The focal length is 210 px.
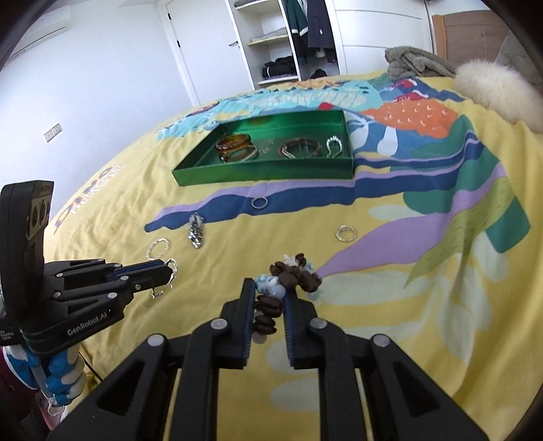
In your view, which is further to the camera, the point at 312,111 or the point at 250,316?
the point at 312,111

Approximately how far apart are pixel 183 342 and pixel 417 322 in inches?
6.18

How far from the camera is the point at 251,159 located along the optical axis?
35.8 centimetres

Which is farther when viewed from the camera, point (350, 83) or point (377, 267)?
point (350, 83)

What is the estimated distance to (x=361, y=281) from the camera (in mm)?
161

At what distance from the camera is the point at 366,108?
16.45 inches

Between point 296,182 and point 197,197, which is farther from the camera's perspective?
point 197,197

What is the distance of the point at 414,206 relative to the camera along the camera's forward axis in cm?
19.2

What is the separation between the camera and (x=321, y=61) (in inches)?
51.30

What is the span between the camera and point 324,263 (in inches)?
7.33

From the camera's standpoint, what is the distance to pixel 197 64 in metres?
1.794

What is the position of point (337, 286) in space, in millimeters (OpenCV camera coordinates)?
(57, 49, 164)

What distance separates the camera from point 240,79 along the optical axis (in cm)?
186.7

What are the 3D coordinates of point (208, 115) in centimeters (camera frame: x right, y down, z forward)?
(-24.2, -45.2, 72.5)

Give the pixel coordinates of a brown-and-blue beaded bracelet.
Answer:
[288,280]

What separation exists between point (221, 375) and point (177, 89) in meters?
2.810

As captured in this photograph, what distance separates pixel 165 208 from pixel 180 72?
2.656m

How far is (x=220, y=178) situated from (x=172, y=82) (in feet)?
8.280
